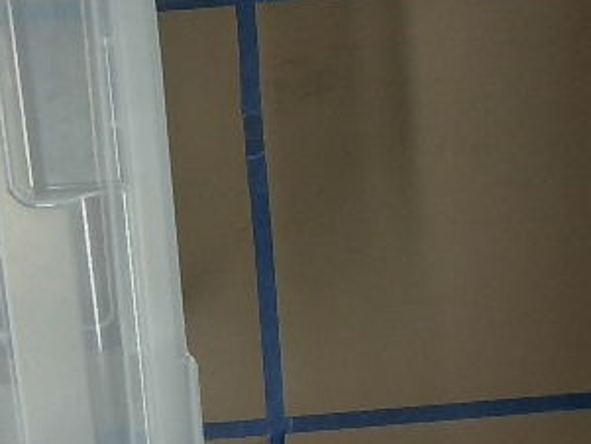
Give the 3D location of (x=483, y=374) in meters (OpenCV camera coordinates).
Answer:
(0.104, 0.083, 0.517)

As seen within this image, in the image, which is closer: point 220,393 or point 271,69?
point 271,69

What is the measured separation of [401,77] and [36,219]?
7.73 inches

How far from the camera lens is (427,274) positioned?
19.62 inches

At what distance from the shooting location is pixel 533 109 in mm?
475

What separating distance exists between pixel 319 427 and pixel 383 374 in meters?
0.047

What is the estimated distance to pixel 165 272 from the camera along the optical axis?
0.333 meters

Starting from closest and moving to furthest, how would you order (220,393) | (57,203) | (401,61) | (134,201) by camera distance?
(134,201) < (57,203) < (401,61) < (220,393)

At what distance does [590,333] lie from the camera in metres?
0.513

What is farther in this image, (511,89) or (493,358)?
(493,358)

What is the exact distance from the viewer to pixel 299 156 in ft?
1.558

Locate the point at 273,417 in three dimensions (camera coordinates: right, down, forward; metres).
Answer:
(-0.012, 0.108, 0.517)

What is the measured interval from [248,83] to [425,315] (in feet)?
0.523

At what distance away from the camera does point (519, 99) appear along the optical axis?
473 mm

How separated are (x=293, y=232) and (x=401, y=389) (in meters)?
0.109

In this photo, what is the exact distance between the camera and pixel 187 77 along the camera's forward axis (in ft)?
1.507

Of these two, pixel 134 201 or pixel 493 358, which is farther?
pixel 493 358

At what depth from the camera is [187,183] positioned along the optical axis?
1.560 feet

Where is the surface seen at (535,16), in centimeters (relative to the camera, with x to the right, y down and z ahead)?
(12.2, -10.5, 46.1)

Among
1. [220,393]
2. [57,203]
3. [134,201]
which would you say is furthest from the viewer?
[220,393]

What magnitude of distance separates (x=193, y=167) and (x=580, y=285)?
0.719 feet

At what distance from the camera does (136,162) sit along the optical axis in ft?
1.080

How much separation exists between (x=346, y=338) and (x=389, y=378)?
34 millimetres
